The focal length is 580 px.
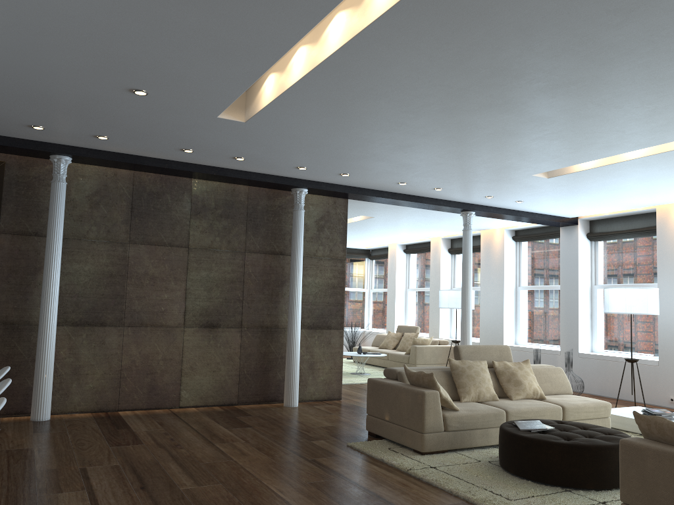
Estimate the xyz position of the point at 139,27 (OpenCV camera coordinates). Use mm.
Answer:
(-1212, -1387, 3590)

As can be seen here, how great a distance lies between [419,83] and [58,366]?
5109 millimetres

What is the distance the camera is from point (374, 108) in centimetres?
490

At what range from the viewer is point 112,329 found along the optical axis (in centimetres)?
693

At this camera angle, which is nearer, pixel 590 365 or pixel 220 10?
pixel 220 10

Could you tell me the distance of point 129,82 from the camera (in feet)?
14.8

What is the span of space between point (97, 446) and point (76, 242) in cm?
258

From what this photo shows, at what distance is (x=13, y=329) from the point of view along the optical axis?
6.45 m

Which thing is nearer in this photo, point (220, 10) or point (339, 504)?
point (220, 10)

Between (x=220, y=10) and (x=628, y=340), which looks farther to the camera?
(x=628, y=340)

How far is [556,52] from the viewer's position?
3738 mm

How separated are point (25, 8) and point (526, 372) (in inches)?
224

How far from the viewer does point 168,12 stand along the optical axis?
3390 millimetres

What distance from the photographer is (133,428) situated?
237 inches

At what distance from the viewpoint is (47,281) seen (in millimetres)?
6371

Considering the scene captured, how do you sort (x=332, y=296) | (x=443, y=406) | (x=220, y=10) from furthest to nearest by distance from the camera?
(x=332, y=296) → (x=443, y=406) → (x=220, y=10)

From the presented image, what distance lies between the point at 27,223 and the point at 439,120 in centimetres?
469

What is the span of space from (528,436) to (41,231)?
5.54 meters

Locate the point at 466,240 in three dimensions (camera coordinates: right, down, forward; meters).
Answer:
(2.05, -0.18, 9.22)

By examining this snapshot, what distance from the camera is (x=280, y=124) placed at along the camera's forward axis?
5.44m

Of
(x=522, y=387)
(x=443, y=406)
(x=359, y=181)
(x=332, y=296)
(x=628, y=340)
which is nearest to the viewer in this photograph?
(x=443, y=406)

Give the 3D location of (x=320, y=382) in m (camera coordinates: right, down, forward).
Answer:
(-0.23, 1.82, 8.16)

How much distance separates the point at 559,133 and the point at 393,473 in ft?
11.1
